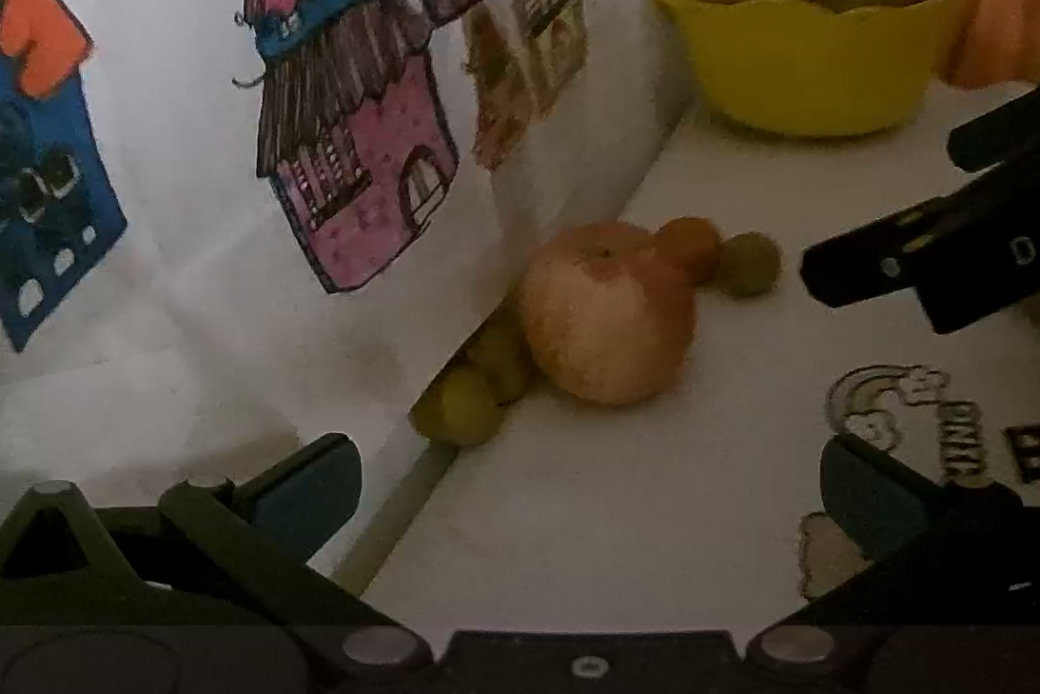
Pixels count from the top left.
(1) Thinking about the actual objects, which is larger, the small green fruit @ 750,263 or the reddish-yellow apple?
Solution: The reddish-yellow apple
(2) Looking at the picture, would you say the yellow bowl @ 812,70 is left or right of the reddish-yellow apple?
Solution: Right
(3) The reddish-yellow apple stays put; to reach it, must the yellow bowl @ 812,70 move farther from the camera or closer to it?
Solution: Closer
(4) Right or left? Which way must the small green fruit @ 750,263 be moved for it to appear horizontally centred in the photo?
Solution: Left
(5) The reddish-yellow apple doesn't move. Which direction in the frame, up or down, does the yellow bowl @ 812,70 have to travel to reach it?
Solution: Down
